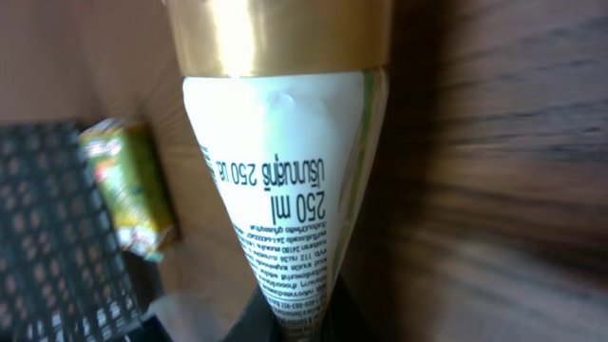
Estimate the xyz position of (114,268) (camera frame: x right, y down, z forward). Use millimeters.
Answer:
(-294, 156, 481)

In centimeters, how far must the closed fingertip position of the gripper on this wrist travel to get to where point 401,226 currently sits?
4.3

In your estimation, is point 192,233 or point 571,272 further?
point 192,233

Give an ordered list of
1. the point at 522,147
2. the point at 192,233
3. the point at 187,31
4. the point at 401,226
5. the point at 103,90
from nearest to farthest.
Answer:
the point at 187,31 < the point at 522,147 < the point at 401,226 < the point at 192,233 < the point at 103,90

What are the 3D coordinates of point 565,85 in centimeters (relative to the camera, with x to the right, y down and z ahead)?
(5.9, -1.9, 6.8)

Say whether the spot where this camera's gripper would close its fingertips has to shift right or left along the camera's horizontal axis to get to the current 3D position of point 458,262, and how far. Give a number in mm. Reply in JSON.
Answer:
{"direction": "right", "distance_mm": 51}

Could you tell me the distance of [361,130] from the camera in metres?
0.058

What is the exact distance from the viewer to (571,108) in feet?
0.223

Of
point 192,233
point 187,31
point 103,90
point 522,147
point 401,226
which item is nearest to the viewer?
point 187,31

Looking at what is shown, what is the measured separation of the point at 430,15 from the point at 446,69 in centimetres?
1.6

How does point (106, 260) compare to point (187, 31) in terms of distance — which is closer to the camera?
point (187, 31)

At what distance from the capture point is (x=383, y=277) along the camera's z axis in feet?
0.413

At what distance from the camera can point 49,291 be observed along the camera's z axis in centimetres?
42.4

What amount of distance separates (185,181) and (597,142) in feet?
0.890

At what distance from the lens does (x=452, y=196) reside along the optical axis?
0.310 ft

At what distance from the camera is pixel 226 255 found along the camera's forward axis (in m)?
0.251

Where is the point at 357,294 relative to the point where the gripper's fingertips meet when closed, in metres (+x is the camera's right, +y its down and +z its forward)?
(0.026, 0.022, 0.046)

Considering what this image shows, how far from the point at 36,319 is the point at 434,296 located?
0.533 meters

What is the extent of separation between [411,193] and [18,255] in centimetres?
51.4

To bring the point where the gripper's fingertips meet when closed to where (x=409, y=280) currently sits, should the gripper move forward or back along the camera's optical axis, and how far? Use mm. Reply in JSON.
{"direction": "forward", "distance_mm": 21}

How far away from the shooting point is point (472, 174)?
88mm

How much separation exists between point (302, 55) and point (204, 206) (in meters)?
0.229

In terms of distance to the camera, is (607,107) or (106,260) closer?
(607,107)

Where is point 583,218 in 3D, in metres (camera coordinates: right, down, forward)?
(0.066, 0.012, 0.072)

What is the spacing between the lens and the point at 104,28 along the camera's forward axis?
349 millimetres

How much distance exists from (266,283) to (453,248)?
6.7cm

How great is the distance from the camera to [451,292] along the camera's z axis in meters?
0.104
